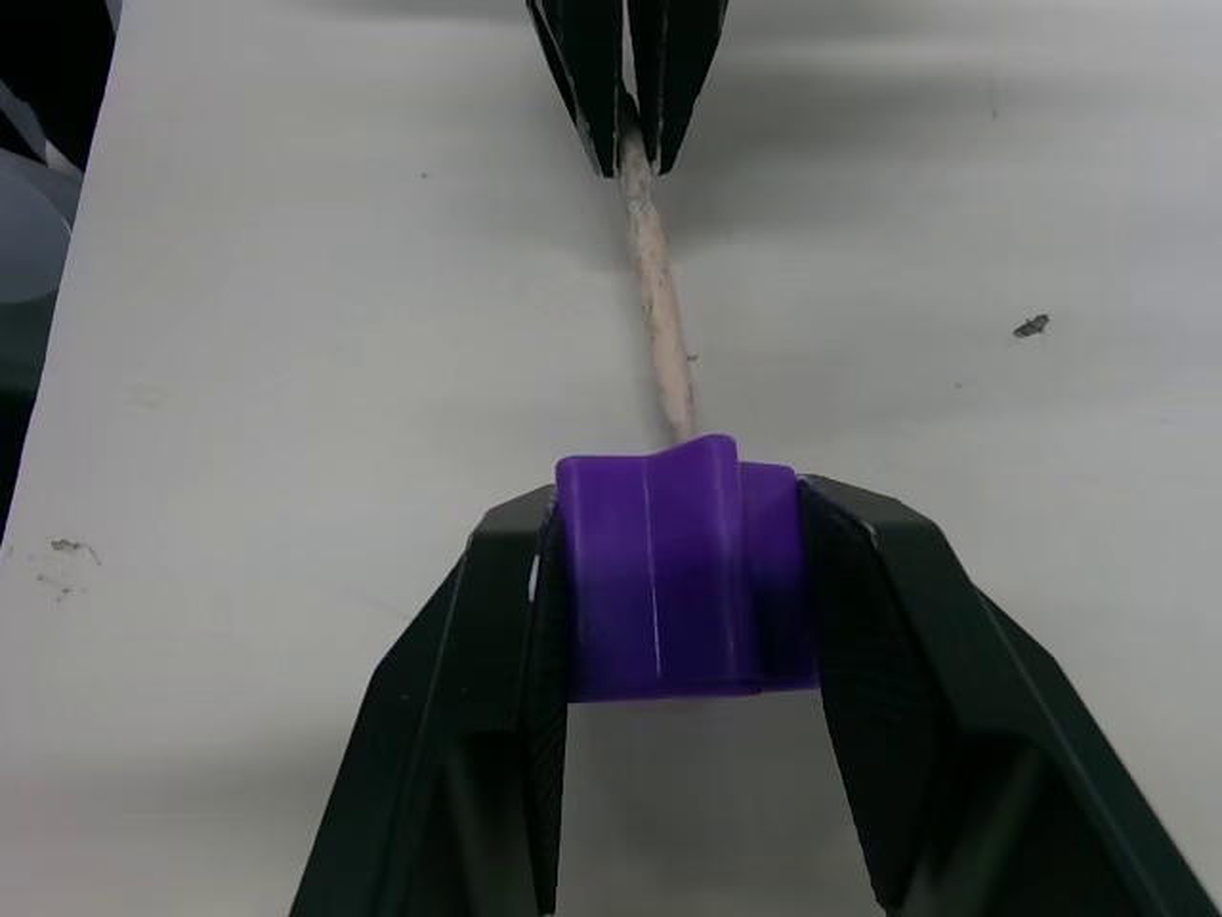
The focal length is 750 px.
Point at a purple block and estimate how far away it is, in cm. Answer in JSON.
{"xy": [678, 575], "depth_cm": 8.4}
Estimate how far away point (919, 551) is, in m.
0.072
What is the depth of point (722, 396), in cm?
11.9
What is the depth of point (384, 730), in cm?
6.0
